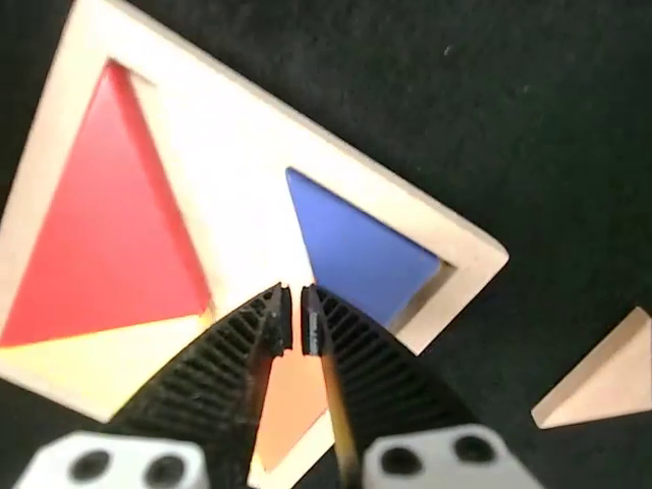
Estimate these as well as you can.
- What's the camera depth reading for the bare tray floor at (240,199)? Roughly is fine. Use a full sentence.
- Seen from the camera, the bare tray floor at (240,199) lies at a depth of 13 centimetres.
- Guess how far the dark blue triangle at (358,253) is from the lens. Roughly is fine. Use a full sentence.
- From the viewpoint of this photo, the dark blue triangle at (358,253) is 13 centimetres away.
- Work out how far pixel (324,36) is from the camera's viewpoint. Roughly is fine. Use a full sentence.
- Pixel (324,36) sits 11 centimetres from the camera.
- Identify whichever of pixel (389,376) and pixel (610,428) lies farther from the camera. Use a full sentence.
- Of pixel (389,376) and pixel (610,428), the more distant from the viewpoint is pixel (610,428).
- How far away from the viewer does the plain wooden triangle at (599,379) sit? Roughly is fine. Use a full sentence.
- The range from the camera to the plain wooden triangle at (599,379) is 15 centimetres.
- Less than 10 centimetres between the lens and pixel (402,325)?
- No.
